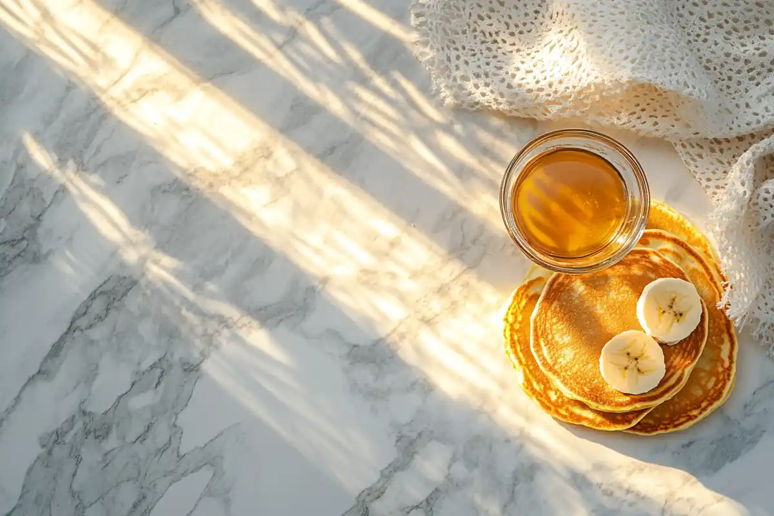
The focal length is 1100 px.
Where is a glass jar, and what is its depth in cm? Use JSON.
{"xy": [630, 196], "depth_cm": 55.6}
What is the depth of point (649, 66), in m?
0.547
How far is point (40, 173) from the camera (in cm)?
60.2
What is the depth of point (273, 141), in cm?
59.2
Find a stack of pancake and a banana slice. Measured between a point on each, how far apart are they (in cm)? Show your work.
Stack of pancake: pixel (606, 311), depth ≈ 56.3 cm
Banana slice: pixel (632, 362), depth ≈ 54.5 cm
Difference in the image plane ≈ 2.6 cm
Depth difference = 56.3 - 54.5 = 1.8 cm
Total distance = sqrt(difference in the image plane^2 + depth difference^2) = sqrt(2.6^2 + 1.8^2) = 3.2 cm
